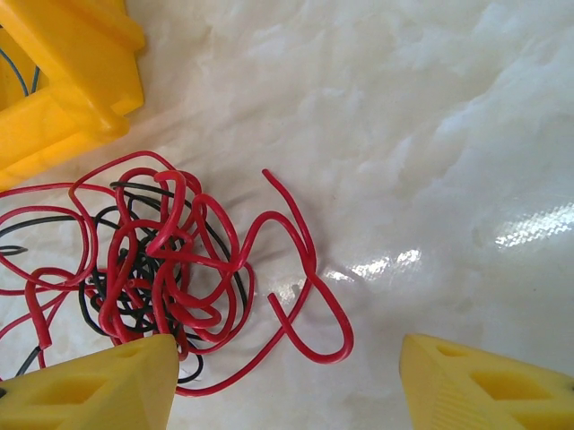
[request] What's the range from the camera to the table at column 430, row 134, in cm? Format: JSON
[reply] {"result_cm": 12.0}
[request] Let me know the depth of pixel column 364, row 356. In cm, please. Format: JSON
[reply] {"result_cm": 12.5}
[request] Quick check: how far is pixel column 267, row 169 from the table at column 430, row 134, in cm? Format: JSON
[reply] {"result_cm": 6.3}
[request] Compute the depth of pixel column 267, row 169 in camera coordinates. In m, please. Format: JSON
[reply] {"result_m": 0.144}
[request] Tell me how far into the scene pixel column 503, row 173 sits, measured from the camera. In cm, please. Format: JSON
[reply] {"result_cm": 11.1}
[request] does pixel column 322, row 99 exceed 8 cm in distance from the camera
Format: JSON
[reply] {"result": true}
